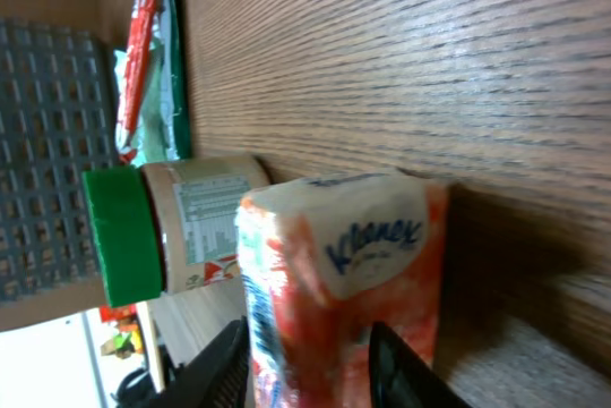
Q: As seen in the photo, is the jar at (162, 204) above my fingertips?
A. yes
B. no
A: A
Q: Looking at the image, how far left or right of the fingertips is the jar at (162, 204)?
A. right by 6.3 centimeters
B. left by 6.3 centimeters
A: B
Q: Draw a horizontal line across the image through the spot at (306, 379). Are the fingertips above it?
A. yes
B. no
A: A
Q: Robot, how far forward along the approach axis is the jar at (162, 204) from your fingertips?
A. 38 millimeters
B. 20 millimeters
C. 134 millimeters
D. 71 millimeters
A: D
